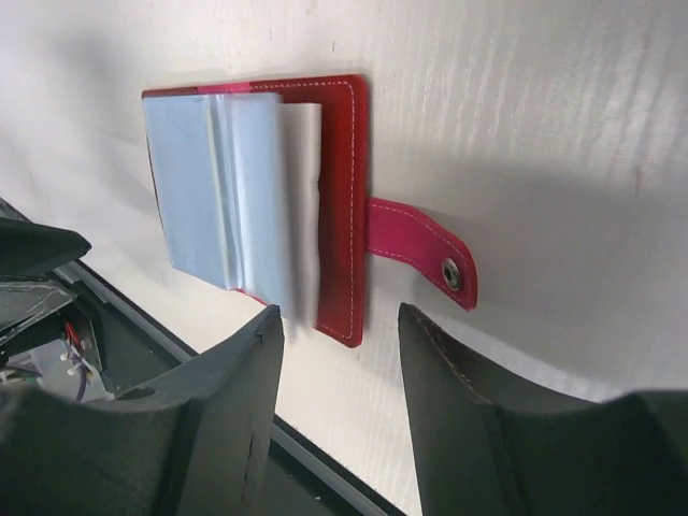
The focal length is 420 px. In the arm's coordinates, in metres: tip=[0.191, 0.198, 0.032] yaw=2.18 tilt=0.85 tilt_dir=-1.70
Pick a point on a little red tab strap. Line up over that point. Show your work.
Little red tab strap: at (404, 235)
Going straight down, the gripper lands at: (377, 293)
Error right in the picture ≈ 0.014 m
Error up in the picture ≈ 0.027 m
Picture right, in the arm's axes = (cos(yaw), sin(yaw)) = (cos(2.18), sin(2.18)) = (-0.572, 0.820)
Picture up, in the arm's axes = (-sin(yaw), cos(yaw)) = (-0.820, -0.572)
Move = error right × picture right + error up × picture up = 0.014 × (-0.572, 0.820) + 0.027 × (-0.820, -0.572) = (-0.030, -0.004) m
Target = tip + move = (0.191, 0.198) + (-0.030, -0.004) = (0.161, 0.194) m
Distance to move = √((-0.030)² + (-0.004)²) = 0.030 m
Lined up to begin with (within 0.02 m)? 0.030 ≥ 0.02, so no
